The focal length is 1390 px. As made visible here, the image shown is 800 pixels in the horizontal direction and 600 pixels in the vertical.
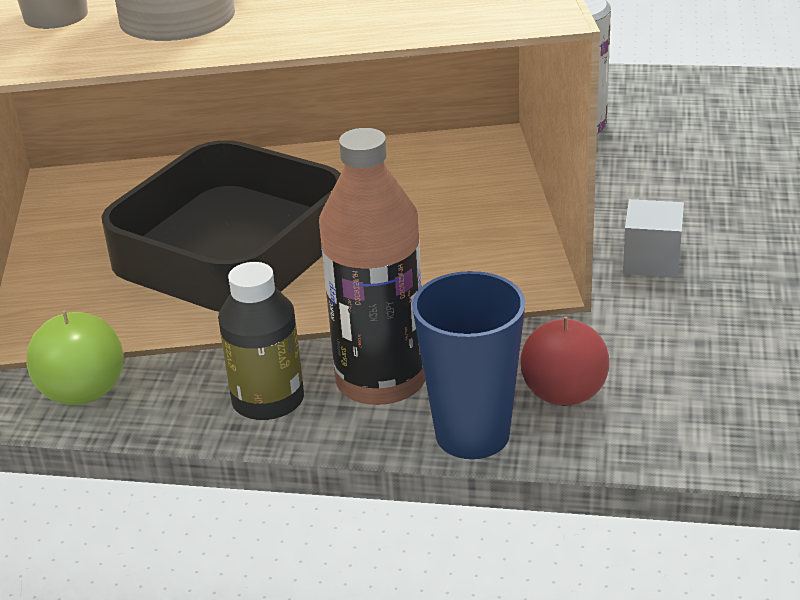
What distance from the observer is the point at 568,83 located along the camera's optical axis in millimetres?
1029

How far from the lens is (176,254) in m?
1.064

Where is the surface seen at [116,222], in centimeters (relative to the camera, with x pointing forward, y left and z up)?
(113.1, 23.1, 6.3)

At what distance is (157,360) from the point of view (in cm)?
103.6

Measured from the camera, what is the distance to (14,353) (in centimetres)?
104.4

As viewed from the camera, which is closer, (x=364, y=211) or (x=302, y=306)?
(x=364, y=211)

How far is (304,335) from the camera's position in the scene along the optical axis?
1.045m

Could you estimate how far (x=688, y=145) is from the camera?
1259 mm

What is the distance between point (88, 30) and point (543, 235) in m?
0.400

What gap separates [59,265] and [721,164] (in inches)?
22.81

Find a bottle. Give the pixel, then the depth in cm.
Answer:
(260, 345), 93.6 cm

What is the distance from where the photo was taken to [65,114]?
49.24 inches

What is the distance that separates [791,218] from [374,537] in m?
0.931

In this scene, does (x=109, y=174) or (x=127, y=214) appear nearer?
(x=127, y=214)

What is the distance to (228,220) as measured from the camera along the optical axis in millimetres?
1179

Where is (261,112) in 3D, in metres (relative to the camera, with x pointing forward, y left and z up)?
(1.268, 0.127, 0.172)

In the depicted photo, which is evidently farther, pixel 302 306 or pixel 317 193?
pixel 317 193

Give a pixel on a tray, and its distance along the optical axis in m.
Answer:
[218,220], 1.180 m

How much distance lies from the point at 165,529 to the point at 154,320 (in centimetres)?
93.9
